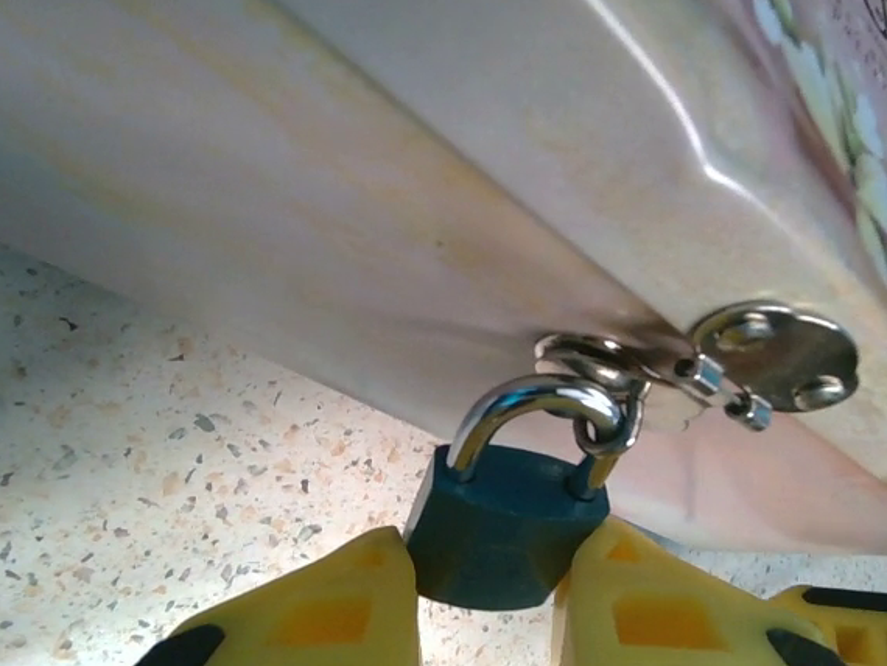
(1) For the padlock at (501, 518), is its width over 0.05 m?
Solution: no
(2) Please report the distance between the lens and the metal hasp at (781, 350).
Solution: 6.2 cm
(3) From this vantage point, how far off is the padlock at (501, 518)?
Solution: 7.8 cm
